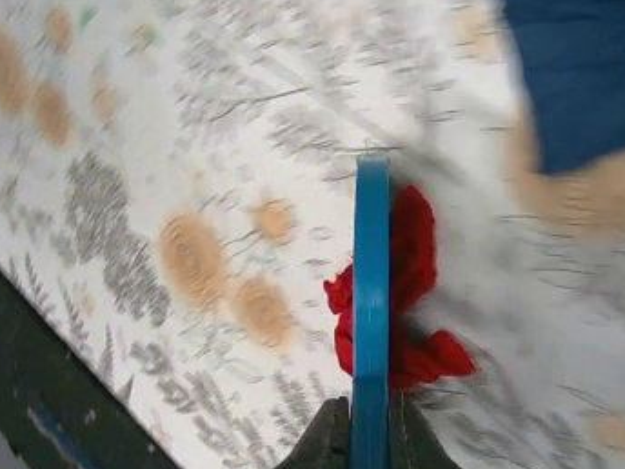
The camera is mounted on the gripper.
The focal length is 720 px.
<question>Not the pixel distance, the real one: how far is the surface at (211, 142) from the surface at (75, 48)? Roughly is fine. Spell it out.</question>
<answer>Three inches.</answer>
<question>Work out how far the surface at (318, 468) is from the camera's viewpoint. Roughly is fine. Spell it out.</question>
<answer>Four inches.</answer>
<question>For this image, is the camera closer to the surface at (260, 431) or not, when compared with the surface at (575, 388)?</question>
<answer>No.</answer>
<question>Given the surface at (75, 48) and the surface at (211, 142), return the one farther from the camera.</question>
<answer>The surface at (75, 48).</answer>
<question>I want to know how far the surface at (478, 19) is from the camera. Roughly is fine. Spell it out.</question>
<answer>Eight inches.</answer>
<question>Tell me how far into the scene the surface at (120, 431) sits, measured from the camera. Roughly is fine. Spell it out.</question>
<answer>Fifteen inches.</answer>
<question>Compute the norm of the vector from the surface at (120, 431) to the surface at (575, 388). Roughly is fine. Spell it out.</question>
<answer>Ten inches.</answer>
